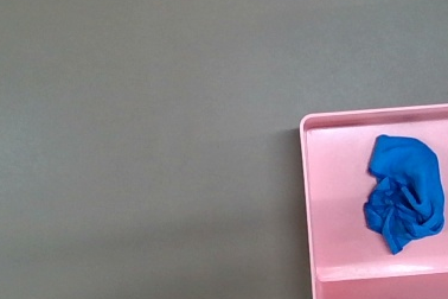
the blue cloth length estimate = 5.6 inches
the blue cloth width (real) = 3.7 inches
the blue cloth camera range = 23.5 inches
